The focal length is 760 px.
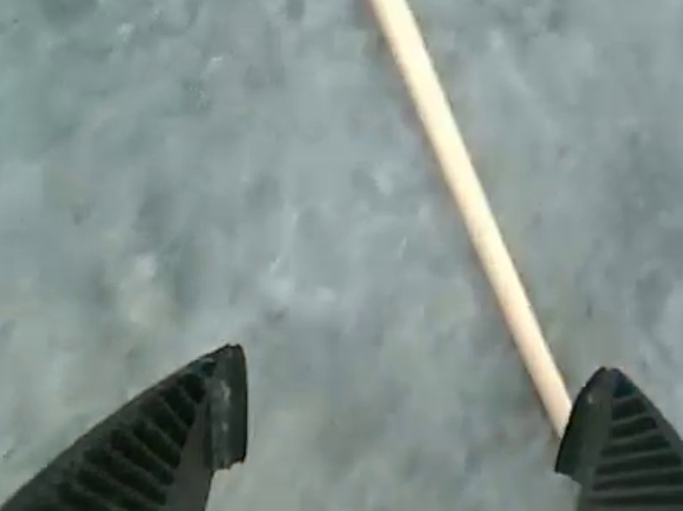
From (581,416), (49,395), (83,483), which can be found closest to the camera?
(83,483)

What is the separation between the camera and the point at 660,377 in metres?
0.219

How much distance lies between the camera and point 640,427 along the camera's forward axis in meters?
0.115

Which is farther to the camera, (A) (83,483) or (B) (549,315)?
(B) (549,315)

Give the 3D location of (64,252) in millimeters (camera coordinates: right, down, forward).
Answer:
(-64, -1, 172)

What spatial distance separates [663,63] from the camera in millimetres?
181

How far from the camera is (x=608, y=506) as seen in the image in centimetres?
9.9

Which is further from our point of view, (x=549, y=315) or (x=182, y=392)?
(x=549, y=315)

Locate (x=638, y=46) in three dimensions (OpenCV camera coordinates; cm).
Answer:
(6.6, -4.7, 17.8)

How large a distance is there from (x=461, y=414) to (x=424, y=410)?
11 mm

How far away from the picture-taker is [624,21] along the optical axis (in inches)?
6.88

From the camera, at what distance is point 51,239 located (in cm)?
17.0

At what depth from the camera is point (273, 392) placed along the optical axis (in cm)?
19.6

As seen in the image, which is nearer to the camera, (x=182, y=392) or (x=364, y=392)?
(x=182, y=392)

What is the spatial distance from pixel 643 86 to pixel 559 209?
3.3cm

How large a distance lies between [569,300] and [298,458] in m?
0.082

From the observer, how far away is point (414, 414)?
207 millimetres

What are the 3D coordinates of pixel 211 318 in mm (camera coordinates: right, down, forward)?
(-32, 16, 186)

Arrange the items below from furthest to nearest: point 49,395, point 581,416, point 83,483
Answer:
point 49,395, point 581,416, point 83,483

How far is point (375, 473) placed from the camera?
212 millimetres

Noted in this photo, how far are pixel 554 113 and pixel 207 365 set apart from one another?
0.341 ft

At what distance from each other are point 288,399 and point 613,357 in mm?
88
